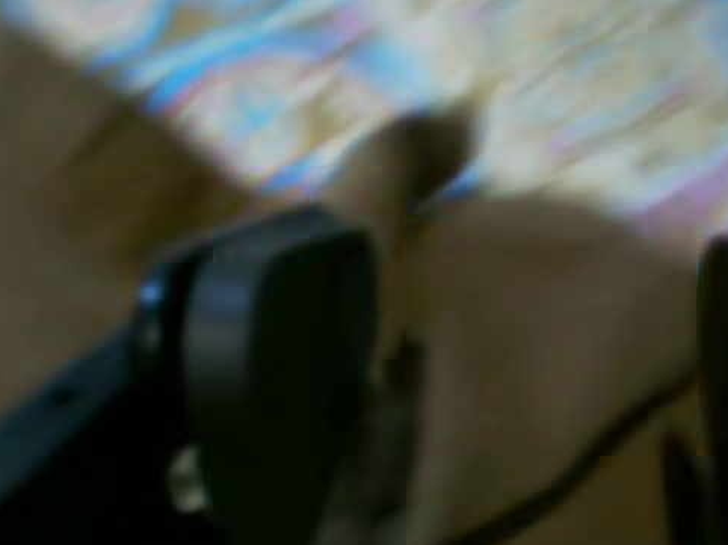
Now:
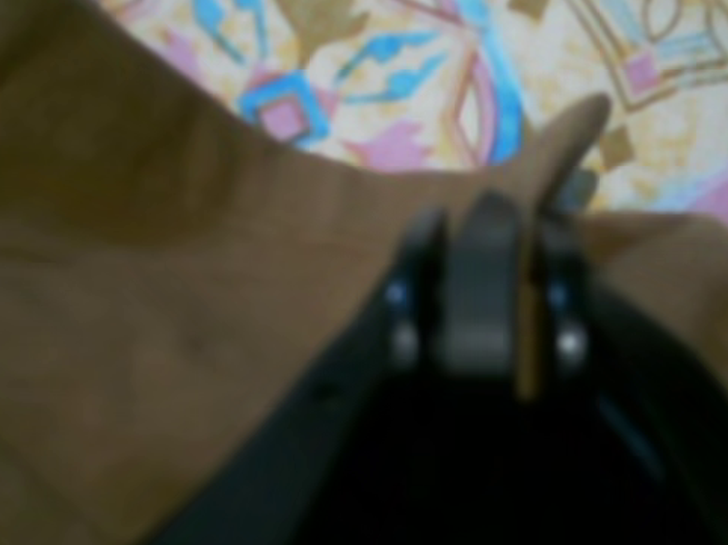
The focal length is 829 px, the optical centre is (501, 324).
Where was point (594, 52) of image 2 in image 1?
[518, 135]
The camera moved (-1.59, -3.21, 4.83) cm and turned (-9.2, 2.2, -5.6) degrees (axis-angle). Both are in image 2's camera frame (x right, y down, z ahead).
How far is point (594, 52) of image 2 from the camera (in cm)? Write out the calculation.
Match in image 1: (518, 135)
Lens distortion: small
With the camera's turn undone = (518, 135) rotated by (9.2, -2.2, 5.6) degrees = (512, -10)
Parallax in x = 512 - 594 = -82 px
Pixels from centre = 512 - 501 = 11 px
Depth = (focal length · move right - pixels from centre · move ahead) / parallax = (829 · (-1.59) - 11 · 4.83) / (-82) = (-1318.11 - 53.13) / (-82) = -1371.24 / (-82) = 16.7 cm
